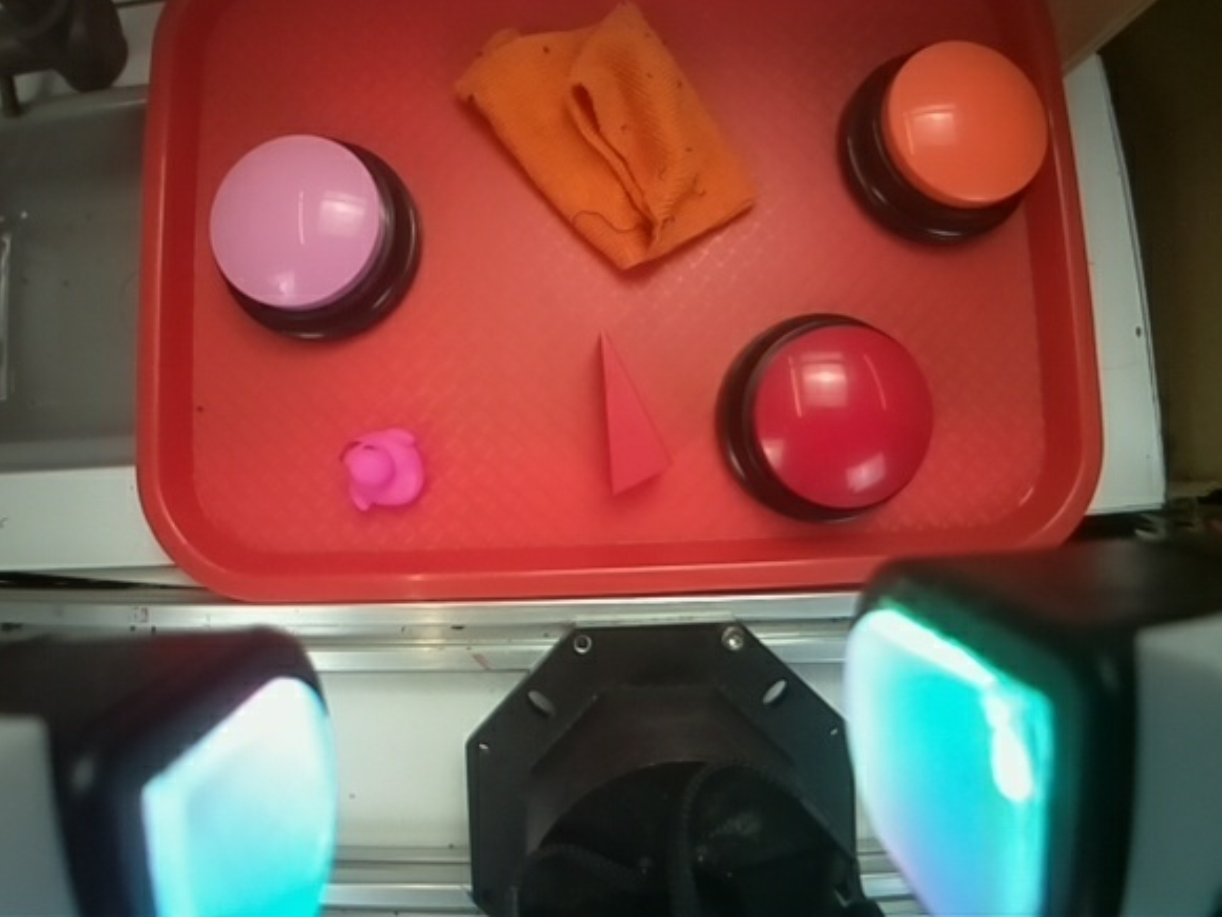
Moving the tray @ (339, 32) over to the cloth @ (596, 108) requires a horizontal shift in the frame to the right.
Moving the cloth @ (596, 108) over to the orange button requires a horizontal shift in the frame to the right.
